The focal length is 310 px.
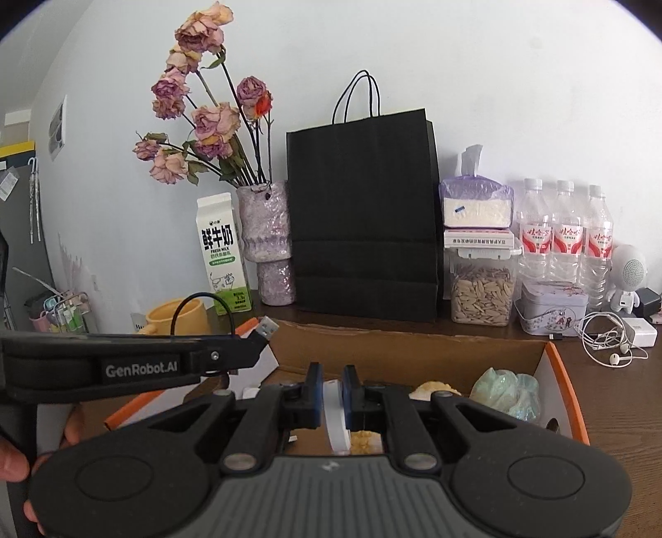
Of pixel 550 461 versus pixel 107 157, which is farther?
pixel 107 157

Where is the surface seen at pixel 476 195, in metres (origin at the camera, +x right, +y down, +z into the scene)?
(0.192, -0.137, 0.360)

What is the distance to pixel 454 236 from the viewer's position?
1.223ft

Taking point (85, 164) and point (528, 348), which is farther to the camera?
point (85, 164)

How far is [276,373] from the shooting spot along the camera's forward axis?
36.9 cm

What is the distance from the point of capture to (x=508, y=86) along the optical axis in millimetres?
370

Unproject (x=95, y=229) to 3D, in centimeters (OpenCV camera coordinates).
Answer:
(-109.1, -31.8, 108.8)

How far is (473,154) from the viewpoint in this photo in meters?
0.357

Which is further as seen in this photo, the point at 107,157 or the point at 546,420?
the point at 107,157

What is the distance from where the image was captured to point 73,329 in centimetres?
118.1

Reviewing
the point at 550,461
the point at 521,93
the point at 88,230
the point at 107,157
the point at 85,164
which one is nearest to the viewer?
the point at 550,461

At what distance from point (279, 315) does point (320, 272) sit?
0.111 metres

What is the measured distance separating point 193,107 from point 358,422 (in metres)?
0.859

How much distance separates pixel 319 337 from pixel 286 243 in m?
0.268

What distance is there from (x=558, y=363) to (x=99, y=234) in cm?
155.7

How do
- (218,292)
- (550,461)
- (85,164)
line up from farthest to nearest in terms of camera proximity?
1. (85,164)
2. (218,292)
3. (550,461)

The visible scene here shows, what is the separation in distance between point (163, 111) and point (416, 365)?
0.622 meters

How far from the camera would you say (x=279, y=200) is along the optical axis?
527 millimetres

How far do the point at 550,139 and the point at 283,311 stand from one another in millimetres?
586

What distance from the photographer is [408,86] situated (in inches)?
17.61

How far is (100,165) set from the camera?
3.061 feet

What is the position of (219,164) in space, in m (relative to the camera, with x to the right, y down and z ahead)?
(-0.216, -0.258, 0.527)

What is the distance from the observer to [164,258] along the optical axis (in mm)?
897
